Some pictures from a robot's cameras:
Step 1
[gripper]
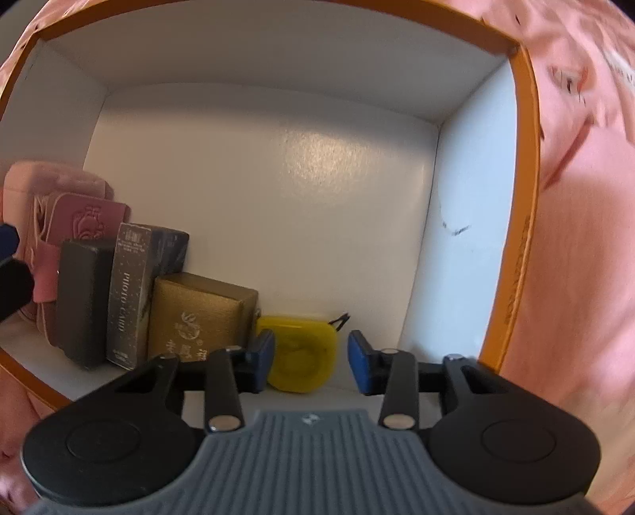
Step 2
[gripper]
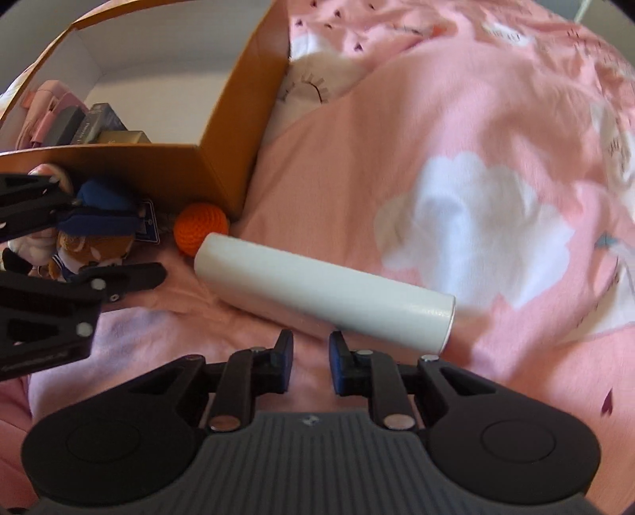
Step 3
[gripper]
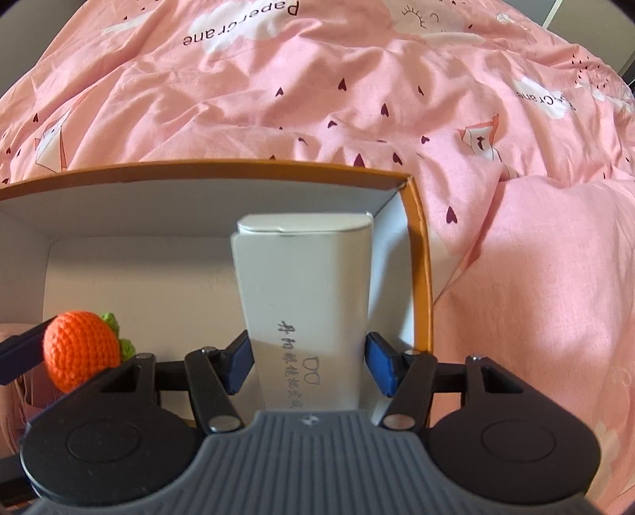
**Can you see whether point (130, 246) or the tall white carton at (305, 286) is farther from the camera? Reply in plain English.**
Point (130, 246) lies farther out.

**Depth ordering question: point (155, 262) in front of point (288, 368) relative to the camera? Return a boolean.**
false

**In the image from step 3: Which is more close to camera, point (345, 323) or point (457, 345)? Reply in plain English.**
point (345, 323)

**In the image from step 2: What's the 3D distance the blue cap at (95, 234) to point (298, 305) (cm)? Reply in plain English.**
roughly 12.8 cm

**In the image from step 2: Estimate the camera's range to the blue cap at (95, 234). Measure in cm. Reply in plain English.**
I'd estimate 14.7 cm.

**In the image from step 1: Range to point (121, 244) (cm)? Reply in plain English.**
14.6 cm from the camera.

